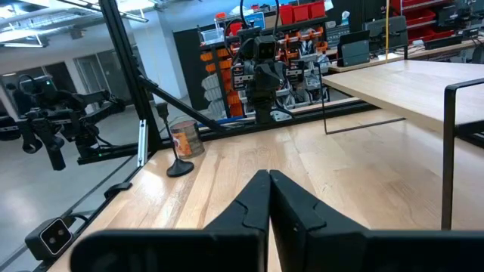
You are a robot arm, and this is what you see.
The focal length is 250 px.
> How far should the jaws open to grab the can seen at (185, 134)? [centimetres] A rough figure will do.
7 cm
